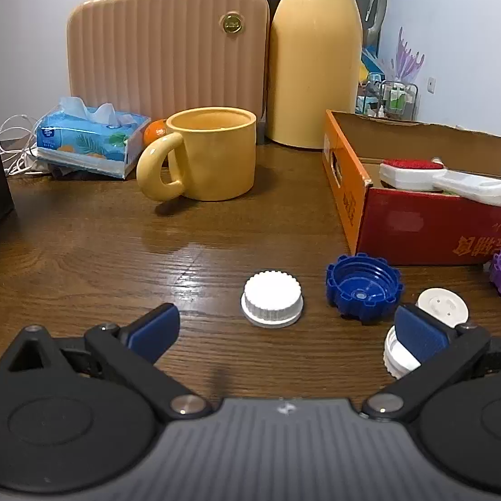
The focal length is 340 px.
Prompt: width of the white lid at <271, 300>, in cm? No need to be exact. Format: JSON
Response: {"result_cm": 4}

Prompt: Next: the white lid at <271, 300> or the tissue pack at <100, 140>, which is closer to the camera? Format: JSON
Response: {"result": "white lid"}

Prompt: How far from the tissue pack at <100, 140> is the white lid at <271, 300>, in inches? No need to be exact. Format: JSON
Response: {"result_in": 11}

